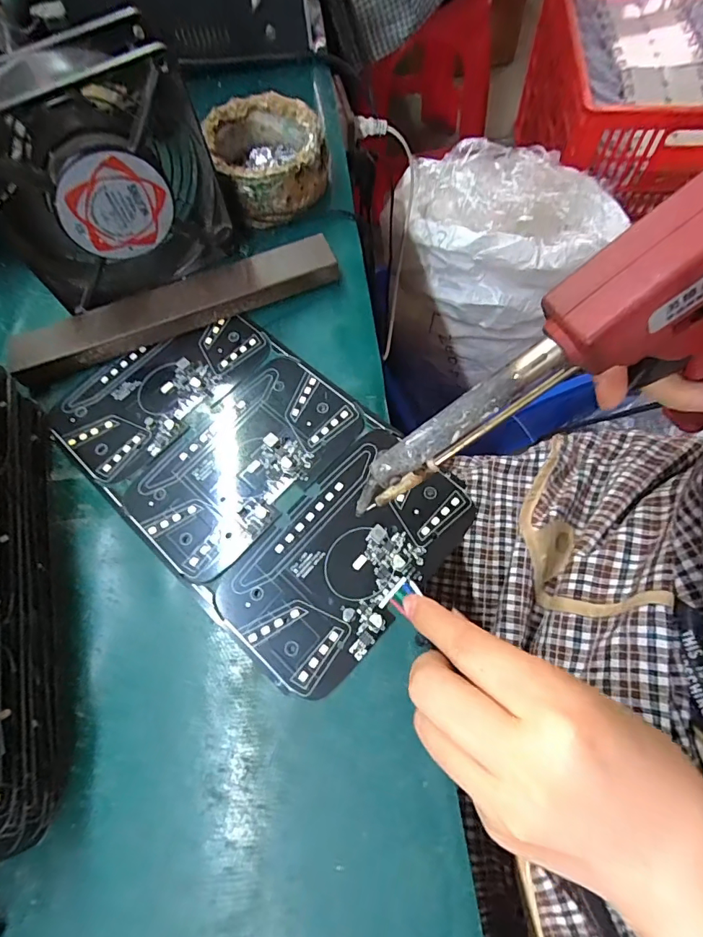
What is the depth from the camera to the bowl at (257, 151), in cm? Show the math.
Edges: (249, 95), (292, 220)
Physical size parallel to the image plane ≈ 9.2 cm
Size in pixels = √((292 - 249)² + (220 - 95)²) = 132 px
Focal length ≈ 470 px
Depth = focal length × physical size / size in pixels = 470 × 9.2 / 132 = 32.8 cm
